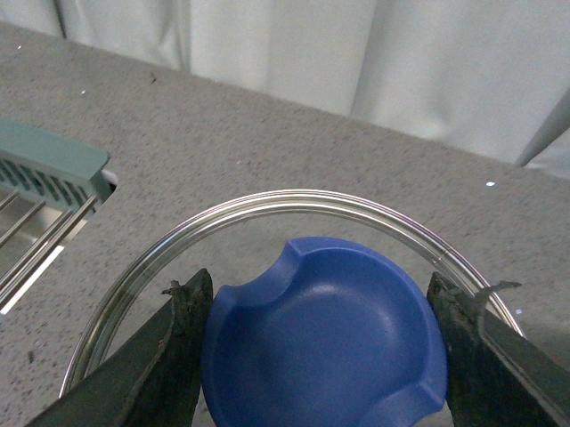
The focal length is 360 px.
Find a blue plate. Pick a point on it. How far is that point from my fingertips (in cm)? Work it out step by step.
Where the fingertips would meet: pixel (315, 294), depth ≈ 10.2 cm
Blue plate: pixel (329, 342), depth ≈ 9.2 cm
Ahead = object depth - fingertip depth = 9.2 - 10.2 = -1.0 cm
Right of the fingertips ≈ 0.3 cm
Down from the fingertips ≈ 1.0 cm
Distance = √(ahead² + right² + down²) = √((-1.0)² + 0.3² + 1.0²) = 1.4 cm
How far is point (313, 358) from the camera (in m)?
0.090
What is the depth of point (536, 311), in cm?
26.6
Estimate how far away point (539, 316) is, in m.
0.265
